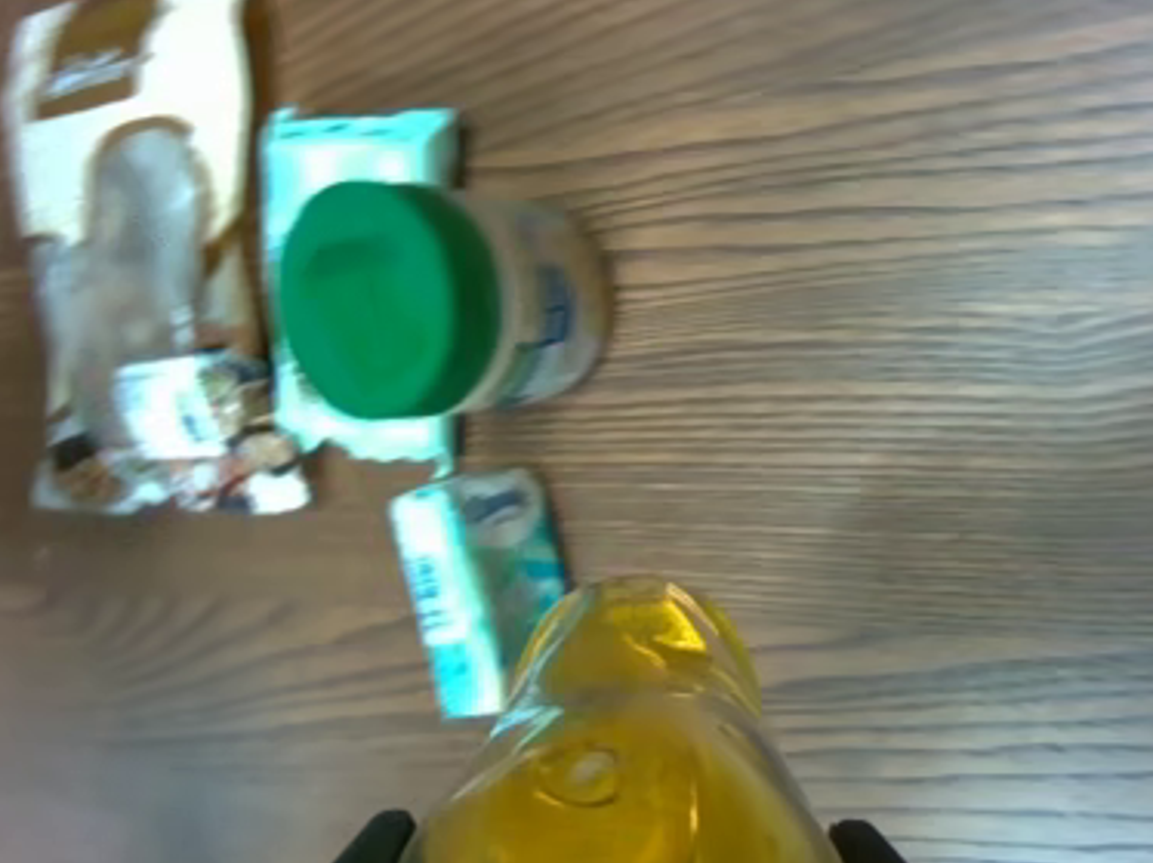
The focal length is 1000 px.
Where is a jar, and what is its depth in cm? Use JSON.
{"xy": [439, 288], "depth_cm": 25.8}
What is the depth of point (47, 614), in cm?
52.1
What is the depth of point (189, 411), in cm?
38.4
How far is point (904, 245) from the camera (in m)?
0.28
